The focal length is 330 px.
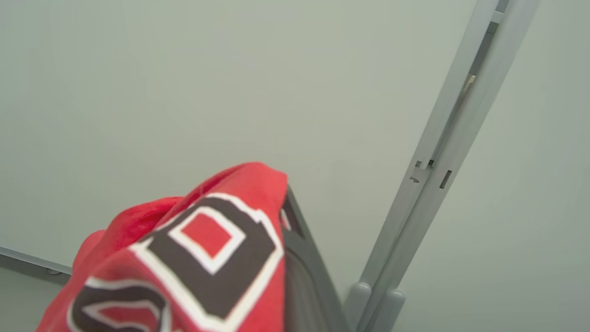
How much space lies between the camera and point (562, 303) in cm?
66.9

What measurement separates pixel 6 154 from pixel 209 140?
1.383ft

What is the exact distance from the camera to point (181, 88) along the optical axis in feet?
1.870

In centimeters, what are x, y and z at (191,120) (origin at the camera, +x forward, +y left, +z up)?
(58.8, 18.7, 8.3)

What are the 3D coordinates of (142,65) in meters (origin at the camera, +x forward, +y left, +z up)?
(0.557, 0.263, 0.174)

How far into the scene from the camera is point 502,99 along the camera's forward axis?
0.558 m

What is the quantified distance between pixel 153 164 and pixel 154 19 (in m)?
0.254

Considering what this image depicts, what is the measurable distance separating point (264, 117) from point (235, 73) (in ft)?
0.289

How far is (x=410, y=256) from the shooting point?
67.5 cm

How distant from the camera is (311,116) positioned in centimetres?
59.1

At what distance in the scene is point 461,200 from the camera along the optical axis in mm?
631

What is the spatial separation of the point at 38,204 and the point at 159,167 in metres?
0.290

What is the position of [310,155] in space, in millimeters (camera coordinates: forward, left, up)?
(614, -27, 19)

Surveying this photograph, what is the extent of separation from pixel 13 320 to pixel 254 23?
0.748 meters

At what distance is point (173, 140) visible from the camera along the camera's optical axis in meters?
0.599

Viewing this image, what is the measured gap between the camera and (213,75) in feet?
1.847

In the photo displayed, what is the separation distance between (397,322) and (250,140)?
49.1 cm

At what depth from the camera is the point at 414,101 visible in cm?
57.8
